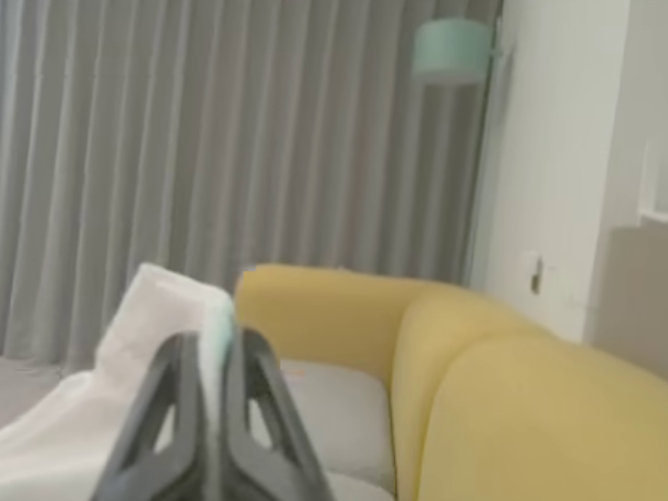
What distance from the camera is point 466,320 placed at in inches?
66.40

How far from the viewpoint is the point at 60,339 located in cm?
376.5

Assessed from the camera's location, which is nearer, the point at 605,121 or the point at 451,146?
the point at 605,121

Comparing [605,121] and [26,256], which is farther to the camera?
[26,256]

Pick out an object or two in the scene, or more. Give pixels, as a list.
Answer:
- garment (25,495)

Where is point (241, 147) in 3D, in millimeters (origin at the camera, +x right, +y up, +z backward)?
(-461, 505, -3738)

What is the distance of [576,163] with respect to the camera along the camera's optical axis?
6.375 feet

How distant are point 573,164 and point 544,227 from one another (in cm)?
25.4

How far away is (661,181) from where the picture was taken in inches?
65.59

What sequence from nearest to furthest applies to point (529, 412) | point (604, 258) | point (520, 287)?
point (529, 412), point (604, 258), point (520, 287)

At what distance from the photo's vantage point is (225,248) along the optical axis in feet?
12.273

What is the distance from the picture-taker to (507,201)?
9.288ft

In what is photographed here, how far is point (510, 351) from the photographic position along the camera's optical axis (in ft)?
3.995

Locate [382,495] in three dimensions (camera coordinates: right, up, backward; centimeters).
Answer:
(8.7, -45.3, -140.0)

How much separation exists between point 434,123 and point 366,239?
0.625 meters

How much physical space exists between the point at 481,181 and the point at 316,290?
1.111m

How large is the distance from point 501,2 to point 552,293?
2.132 metres

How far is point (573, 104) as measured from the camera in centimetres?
206.0
